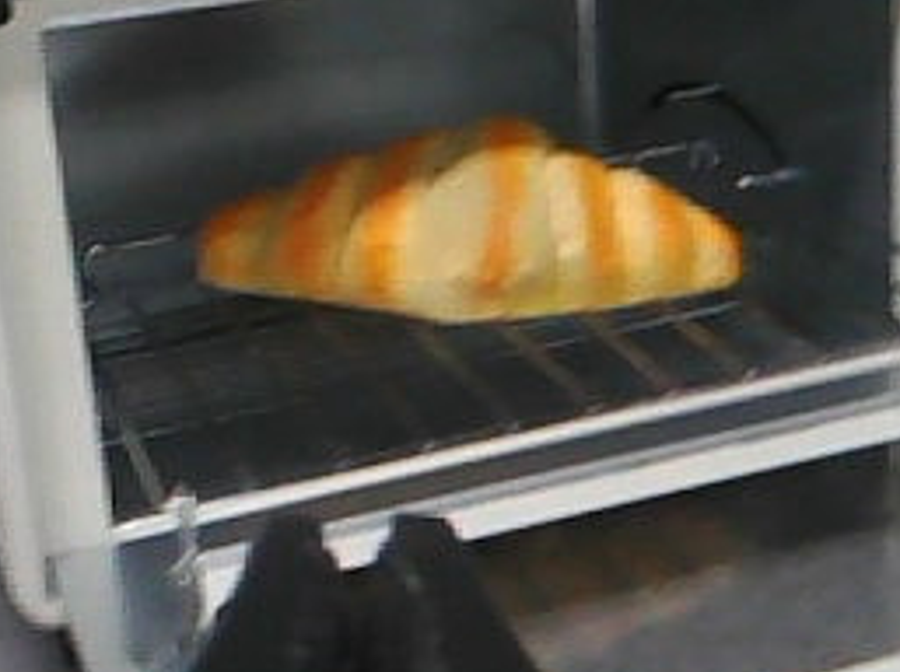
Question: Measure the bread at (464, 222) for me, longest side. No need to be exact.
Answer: Approximately 14cm

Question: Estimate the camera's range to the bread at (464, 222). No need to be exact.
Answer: Approximately 46cm

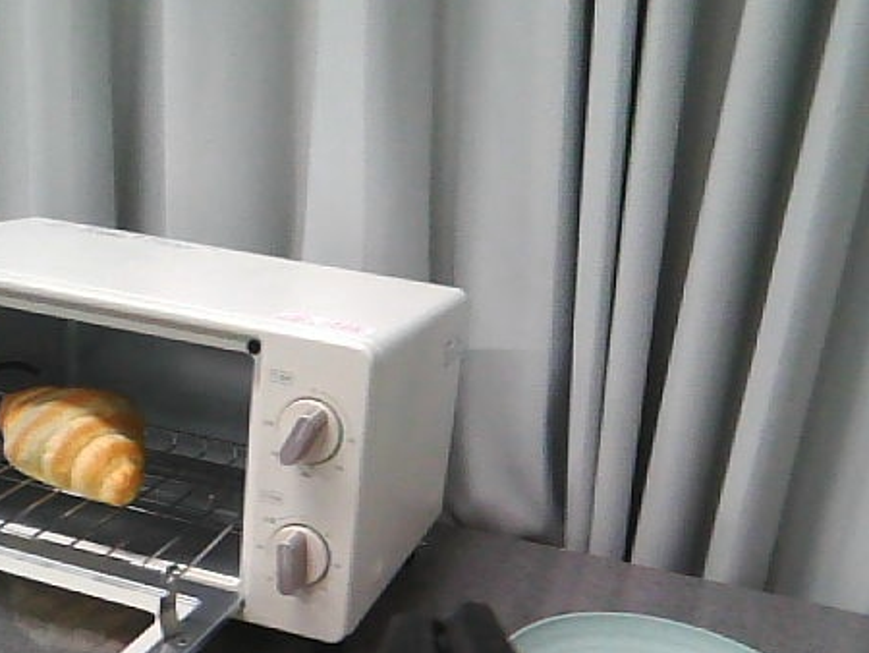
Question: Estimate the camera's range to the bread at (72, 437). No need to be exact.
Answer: Approximately 58cm

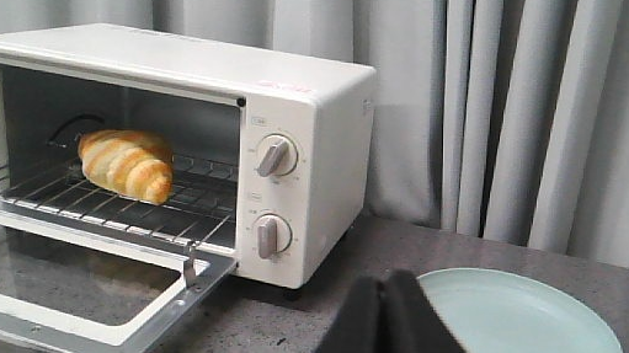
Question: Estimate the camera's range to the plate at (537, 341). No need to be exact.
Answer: Approximately 56cm

